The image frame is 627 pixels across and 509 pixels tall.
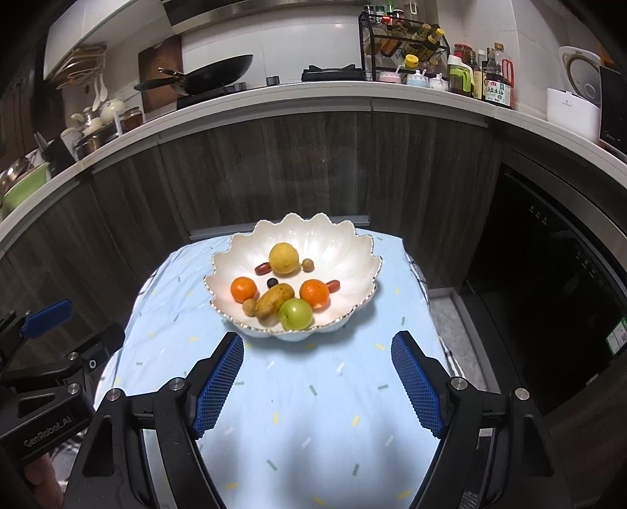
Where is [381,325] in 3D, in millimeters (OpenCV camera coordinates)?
(96, 84, 347)

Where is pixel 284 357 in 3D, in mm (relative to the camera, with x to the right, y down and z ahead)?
(-46, 123, 323)

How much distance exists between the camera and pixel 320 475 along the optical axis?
19.4 cm

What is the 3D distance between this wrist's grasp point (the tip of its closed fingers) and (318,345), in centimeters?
21.7

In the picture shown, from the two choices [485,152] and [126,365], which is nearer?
[126,365]

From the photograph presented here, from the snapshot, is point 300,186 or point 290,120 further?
point 300,186

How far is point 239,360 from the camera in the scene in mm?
109

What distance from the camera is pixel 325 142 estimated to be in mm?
551

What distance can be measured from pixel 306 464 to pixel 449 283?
0.89m

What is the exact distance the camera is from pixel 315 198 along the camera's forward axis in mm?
656

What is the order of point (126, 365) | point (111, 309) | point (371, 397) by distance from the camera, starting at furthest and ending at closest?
point (111, 309)
point (126, 365)
point (371, 397)

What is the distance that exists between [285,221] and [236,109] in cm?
32.8

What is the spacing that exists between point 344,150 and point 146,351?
2.043ft

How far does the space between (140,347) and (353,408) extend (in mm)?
362

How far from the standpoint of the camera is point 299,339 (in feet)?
1.02

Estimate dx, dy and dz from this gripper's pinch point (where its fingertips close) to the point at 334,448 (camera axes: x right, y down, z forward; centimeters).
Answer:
(1.8, 16.7, 9.0)

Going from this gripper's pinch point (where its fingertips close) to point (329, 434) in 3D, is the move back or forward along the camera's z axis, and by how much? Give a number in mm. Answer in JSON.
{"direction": "forward", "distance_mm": 104}

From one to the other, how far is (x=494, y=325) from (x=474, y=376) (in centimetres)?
22.2

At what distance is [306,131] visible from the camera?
0.53 m

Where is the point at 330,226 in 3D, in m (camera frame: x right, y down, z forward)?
(0.025, -0.083, 0.468)

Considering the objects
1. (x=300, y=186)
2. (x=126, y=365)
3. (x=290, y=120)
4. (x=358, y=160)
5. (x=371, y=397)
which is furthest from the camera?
(x=300, y=186)

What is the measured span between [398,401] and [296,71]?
1202 millimetres

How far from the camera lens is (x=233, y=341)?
104mm

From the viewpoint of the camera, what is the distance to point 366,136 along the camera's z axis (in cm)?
53.7

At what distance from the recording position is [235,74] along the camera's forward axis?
610 millimetres

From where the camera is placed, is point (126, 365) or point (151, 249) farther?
point (151, 249)

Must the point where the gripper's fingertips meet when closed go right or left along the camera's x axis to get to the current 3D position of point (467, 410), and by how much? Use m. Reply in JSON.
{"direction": "right", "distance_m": 0.045}
